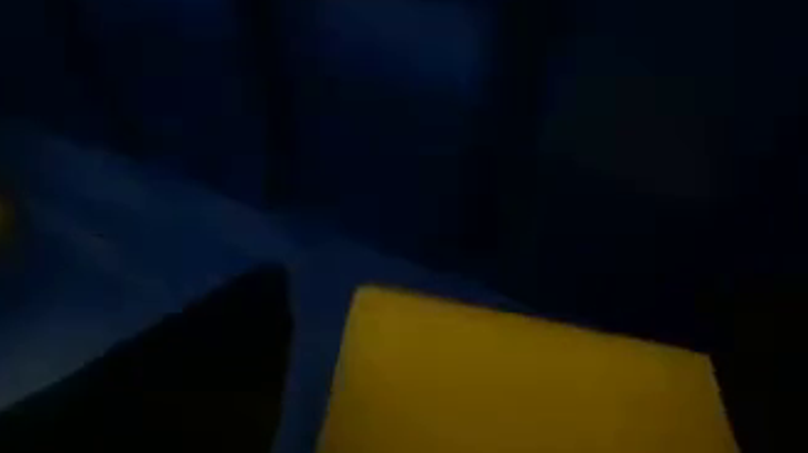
Question: The yellow block @ 530,439 — how much sideways and how much up or down to line up? Report lengths in inches.
Answer: right: 0.1, down: 0.5

